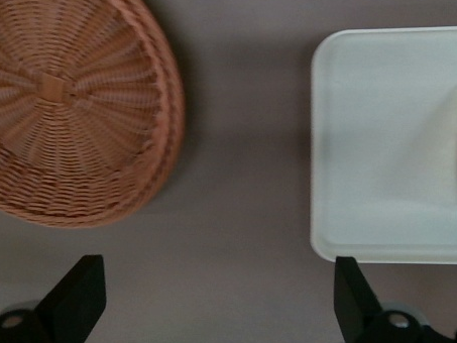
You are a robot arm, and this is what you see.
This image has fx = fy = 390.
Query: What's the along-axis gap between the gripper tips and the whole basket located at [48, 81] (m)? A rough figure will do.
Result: 0.26 m
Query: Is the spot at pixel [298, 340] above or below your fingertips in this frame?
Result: below
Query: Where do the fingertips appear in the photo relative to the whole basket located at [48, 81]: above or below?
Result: below
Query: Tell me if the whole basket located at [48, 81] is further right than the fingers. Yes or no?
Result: no
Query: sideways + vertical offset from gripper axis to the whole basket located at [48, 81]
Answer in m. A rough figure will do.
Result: left by 0.20 m, then up by 0.07 m
